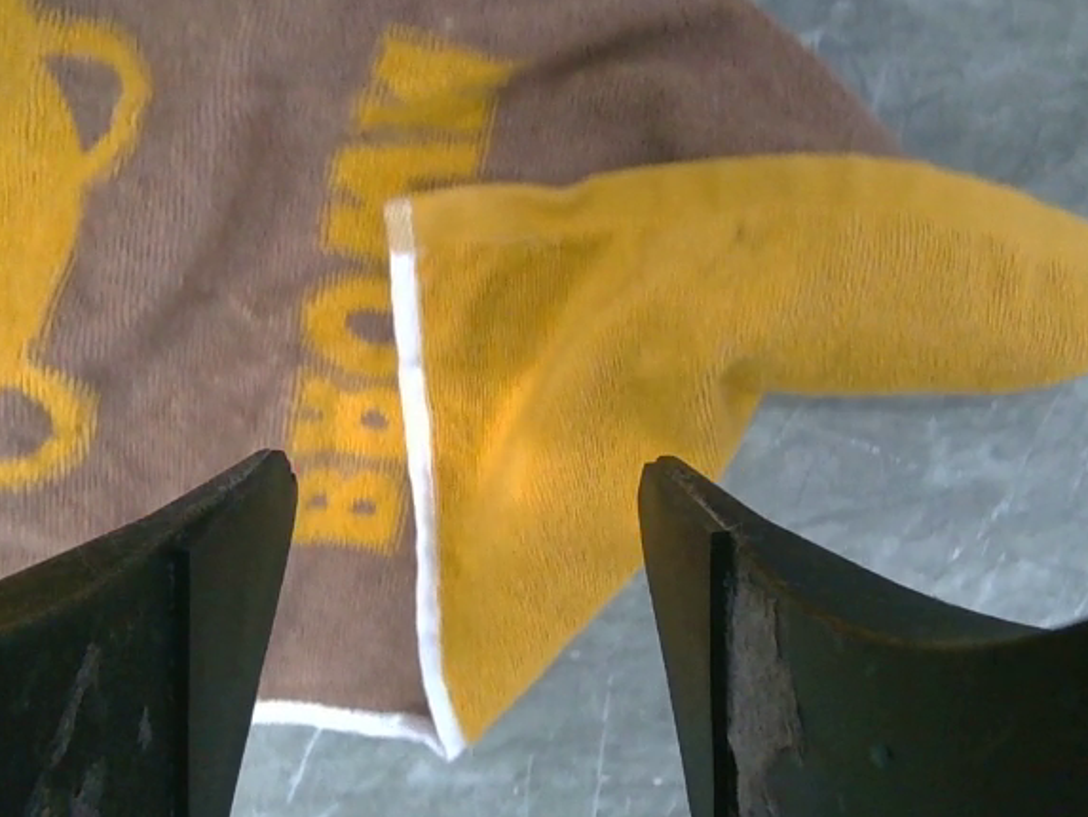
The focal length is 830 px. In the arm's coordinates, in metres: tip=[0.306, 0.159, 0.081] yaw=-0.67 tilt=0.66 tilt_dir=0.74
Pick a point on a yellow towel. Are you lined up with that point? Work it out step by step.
Yellow towel: pixel (646, 295)
Where the gripper would land, going straight down: (445, 389)
Gap right in the image ≈ 0.048 m
Gap up in the image ≈ 0.025 m
Image right, in the arm's axes = (cos(yaw), sin(yaw)) = (cos(-0.67), sin(-0.67)) = (0.784, -0.621)
Image up, in the arm's axes = (-sin(yaw), cos(yaw)) = (0.621, 0.784)
Move = gap right × image right + gap up × image up = 0.048 × (0.784, -0.621) + 0.025 × (0.621, 0.784) = (0.053, -0.010) m
Goal = tip + move = (0.306, 0.159) + (0.053, -0.010) = (0.359, 0.149) m
Length of the move = √(0.053² + (-0.010)²) = 0.054 m
Lined up (within 0.02 m)? 0.054 ≥ 0.02, so no
